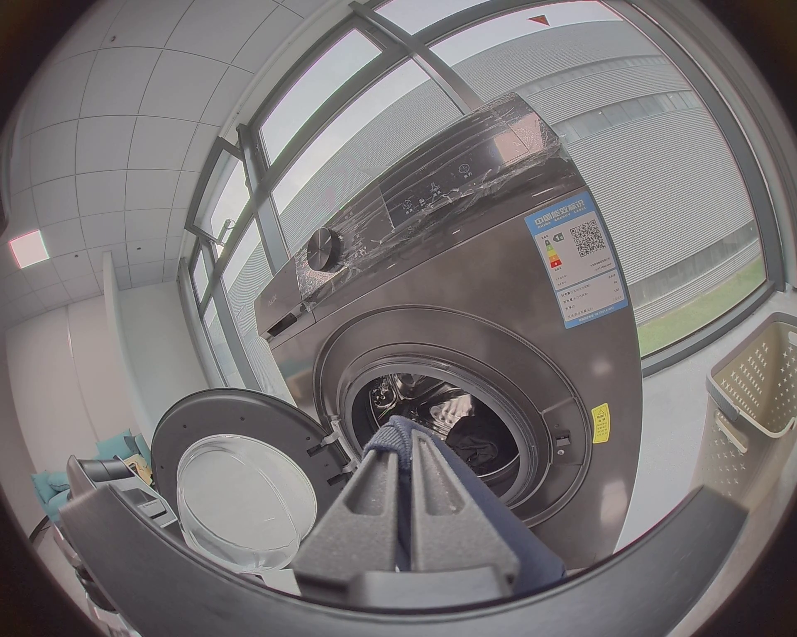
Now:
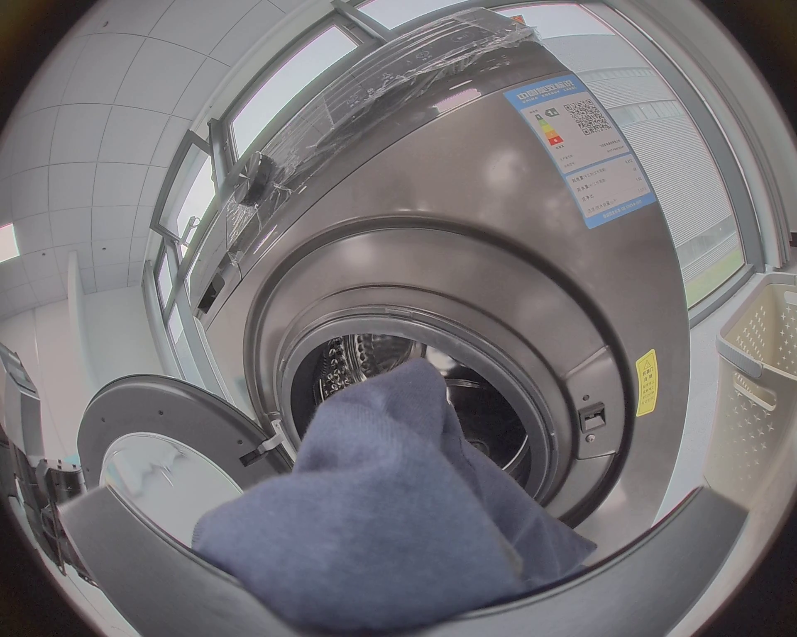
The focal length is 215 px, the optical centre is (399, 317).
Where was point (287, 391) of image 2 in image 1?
[349, 404]
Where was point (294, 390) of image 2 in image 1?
[355, 404]
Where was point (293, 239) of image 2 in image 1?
[361, 305]
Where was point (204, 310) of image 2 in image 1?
[273, 334]
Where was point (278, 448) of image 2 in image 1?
[335, 443]
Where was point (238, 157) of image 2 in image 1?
[270, 164]
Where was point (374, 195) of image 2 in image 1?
[424, 289]
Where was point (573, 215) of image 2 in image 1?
[557, 318]
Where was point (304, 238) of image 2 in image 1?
[371, 306]
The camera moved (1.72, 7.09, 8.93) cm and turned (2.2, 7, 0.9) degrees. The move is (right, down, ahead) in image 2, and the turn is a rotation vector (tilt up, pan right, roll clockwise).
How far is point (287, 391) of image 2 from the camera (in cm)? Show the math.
Same point in image 1: (349, 404)
Lens distortion: too large to triangulate
Estimated depth ~ 24.6 cm
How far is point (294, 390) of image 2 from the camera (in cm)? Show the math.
Same point in image 1: (355, 404)
Lens distortion: too large to triangulate
Estimated depth ~ 24.8 cm
